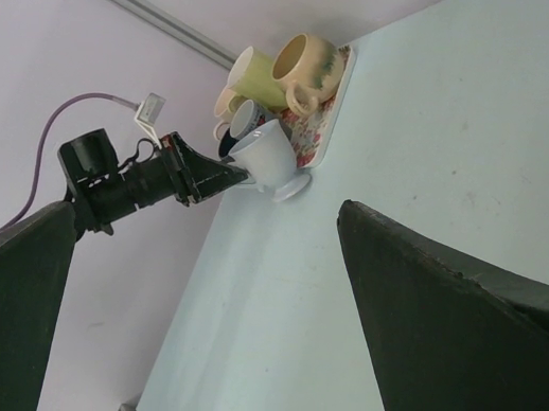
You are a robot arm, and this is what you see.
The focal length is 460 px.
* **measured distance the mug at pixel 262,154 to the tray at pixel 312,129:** 128 millimetres
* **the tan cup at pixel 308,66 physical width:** 103 millimetres
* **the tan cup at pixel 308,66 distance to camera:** 665 millimetres
